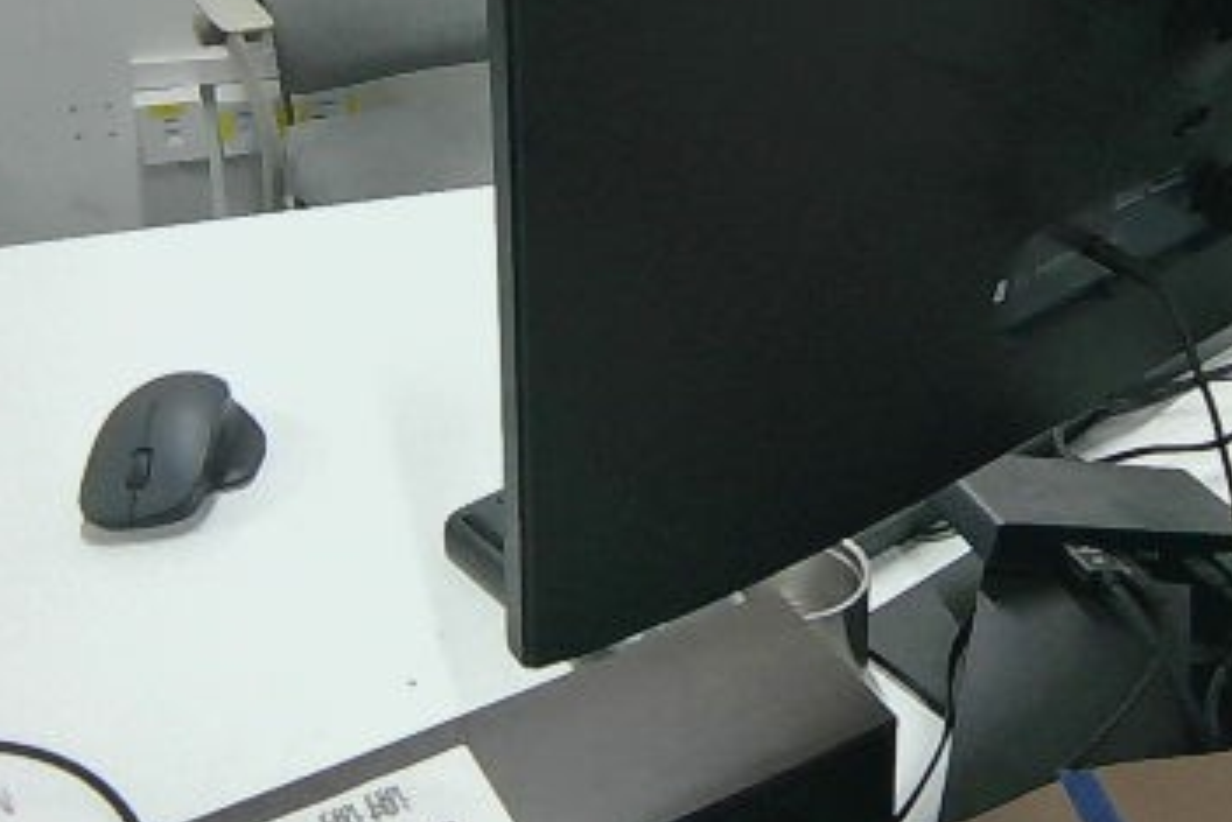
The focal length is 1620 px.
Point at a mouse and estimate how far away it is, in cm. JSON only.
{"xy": [166, 442], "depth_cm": 75.4}
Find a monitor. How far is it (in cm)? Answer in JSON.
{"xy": [1020, 12], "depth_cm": 47.5}
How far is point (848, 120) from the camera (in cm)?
44.7
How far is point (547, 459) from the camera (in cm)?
43.3
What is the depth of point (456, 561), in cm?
72.3
